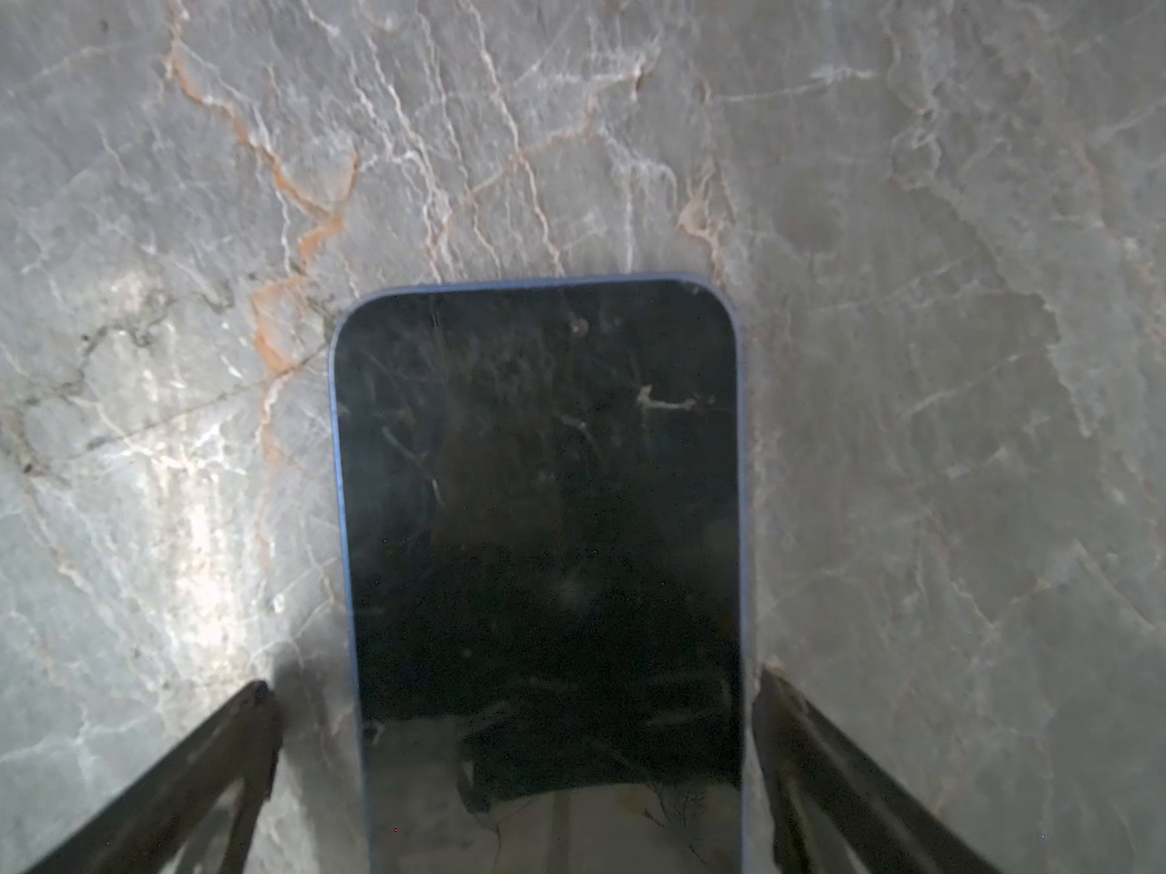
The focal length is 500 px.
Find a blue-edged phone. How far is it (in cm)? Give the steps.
Position in the image: (540, 537)
Endpoints: (349, 591), (741, 577)
Apparent span = sqrt((741 - 349)^2 + (591 - 577)^2) = 392 px
True span: about 7.1 cm
Distance = focal length * true span / apparent span = 500 * 7.1 / 392 = 9.1 cm
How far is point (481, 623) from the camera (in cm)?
9.1
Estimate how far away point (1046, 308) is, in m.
0.101
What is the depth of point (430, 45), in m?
0.092
